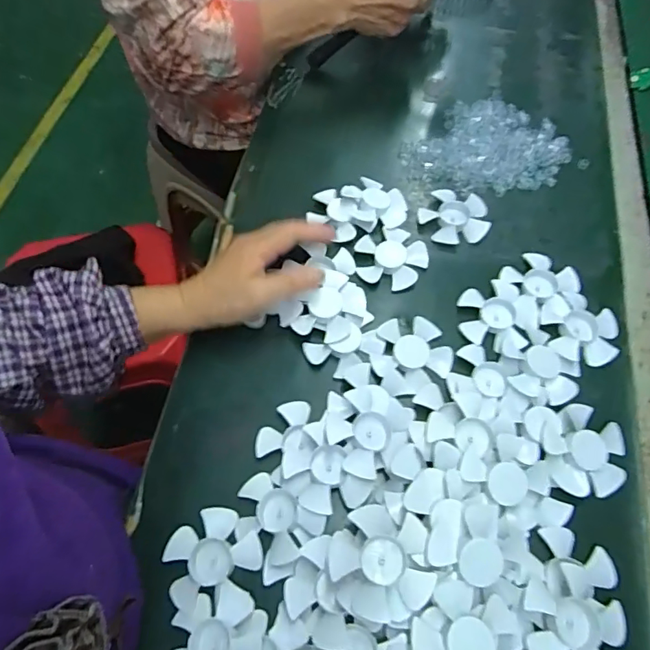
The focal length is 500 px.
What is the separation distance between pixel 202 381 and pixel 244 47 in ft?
1.243

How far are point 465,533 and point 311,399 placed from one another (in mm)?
160

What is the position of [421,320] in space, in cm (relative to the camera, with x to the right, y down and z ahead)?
(8.8, -0.4, 45.5)

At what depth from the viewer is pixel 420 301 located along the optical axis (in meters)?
0.478

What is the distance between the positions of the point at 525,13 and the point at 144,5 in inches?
20.45

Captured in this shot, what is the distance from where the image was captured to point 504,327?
457mm

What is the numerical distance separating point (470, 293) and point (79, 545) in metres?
0.372

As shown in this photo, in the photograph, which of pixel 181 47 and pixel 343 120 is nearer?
pixel 181 47

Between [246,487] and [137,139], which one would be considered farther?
[137,139]

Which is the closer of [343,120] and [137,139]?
[343,120]

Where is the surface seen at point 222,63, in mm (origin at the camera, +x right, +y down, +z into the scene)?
(-115, -293, 557)

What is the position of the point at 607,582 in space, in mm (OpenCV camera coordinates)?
(204, 186, 359)

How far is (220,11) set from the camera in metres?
0.530

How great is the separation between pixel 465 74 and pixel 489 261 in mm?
305

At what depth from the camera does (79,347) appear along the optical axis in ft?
1.266

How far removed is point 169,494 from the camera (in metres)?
0.397

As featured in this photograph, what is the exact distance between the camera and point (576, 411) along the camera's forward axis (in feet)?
1.340

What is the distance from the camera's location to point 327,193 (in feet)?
1.755

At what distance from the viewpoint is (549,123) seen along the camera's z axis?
1.897 ft

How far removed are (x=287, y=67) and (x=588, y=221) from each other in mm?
417

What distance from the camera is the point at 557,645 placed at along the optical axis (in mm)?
326

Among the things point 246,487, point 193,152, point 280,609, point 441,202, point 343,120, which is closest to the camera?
point 280,609

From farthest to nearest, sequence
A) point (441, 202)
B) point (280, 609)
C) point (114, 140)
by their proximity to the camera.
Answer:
point (114, 140) > point (441, 202) > point (280, 609)
